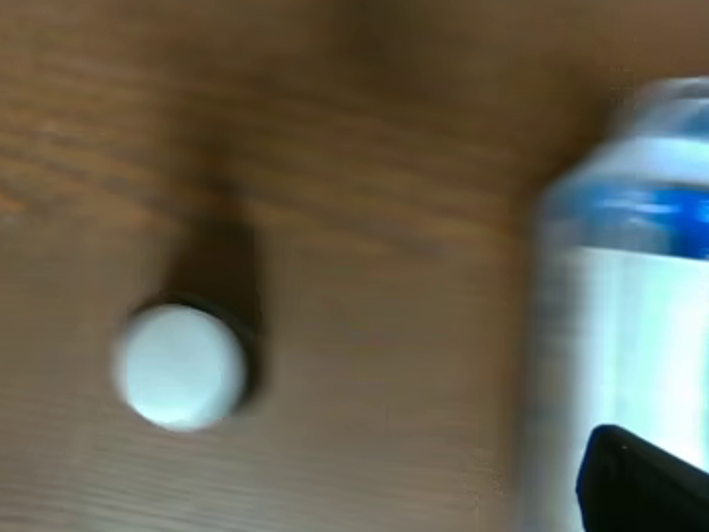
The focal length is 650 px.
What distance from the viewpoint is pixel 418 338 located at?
284 mm

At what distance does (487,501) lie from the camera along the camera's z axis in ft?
0.93

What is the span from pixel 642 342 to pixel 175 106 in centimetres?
20.3

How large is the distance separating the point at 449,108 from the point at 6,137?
197mm

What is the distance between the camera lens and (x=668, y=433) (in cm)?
23.0

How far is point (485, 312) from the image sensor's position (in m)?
0.29

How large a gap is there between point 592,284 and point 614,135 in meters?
0.10

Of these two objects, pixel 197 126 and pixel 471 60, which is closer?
pixel 197 126

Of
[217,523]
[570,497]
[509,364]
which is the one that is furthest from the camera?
[509,364]

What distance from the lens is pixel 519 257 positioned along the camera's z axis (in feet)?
0.96

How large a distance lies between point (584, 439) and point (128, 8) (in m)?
0.25

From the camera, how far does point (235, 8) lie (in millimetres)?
282

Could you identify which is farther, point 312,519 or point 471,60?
point 471,60

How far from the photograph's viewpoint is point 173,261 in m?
0.27

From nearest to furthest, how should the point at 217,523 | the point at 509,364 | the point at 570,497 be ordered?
1. the point at 570,497
2. the point at 217,523
3. the point at 509,364

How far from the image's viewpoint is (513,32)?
0.988 feet

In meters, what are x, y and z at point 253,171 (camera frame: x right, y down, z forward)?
(-0.045, -0.041, 0.278)

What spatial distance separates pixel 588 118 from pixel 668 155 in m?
0.06

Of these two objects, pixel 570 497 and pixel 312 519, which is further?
pixel 312 519

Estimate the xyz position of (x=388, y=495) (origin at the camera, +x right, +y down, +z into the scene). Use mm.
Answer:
(13, 95, 277)

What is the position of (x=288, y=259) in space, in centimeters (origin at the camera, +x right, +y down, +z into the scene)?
(-2.9, -0.3, 27.7)

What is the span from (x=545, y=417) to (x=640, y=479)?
0.18 metres

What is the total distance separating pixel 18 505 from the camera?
252 millimetres
